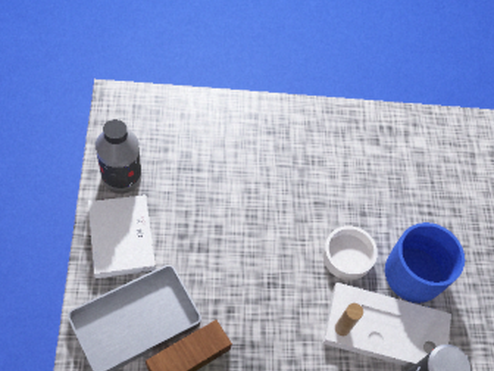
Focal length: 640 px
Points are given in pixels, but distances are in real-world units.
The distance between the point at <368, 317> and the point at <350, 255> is 96 millimetres.
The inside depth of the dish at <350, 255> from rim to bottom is 19 millimetres.
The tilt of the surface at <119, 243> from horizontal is 0 degrees.
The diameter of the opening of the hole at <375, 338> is 21 millimetres.
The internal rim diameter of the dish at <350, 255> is 66 millimetres.
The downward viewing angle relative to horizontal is 59 degrees.
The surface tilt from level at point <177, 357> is 0 degrees.
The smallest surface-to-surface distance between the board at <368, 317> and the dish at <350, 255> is 14 millimetres.
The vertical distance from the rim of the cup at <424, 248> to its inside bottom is 69 millimetres.
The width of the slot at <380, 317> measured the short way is 22 millimetres.
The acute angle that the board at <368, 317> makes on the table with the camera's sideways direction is 14 degrees.
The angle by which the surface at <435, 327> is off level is 0 degrees.
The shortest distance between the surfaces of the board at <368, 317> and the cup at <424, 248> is 8 millimetres.
